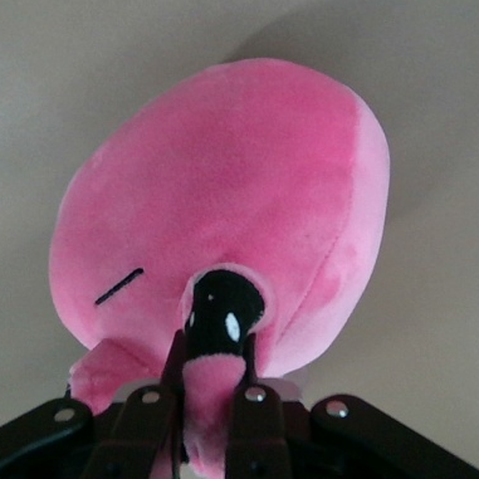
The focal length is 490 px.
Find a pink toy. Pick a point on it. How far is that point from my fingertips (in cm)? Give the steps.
Where the fingertips would meet: at (214, 356), depth ≈ 16.4 cm
Pink toy: at (223, 220), depth ≈ 17.1 cm
Ahead = object depth - fingertip depth = 17.1 - 16.4 = 0.7 cm
Right of the fingertips ≈ 0.3 cm
Down from the fingertips ≈ -4.5 cm
Total distance = sqrt(ahead^2 + right^2 + down^2) = sqrt(0.7^2 + 0.3^2 + (-4.5)^2) = 4.6 cm
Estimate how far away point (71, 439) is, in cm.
10.5
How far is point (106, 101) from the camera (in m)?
0.310
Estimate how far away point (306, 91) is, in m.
0.202
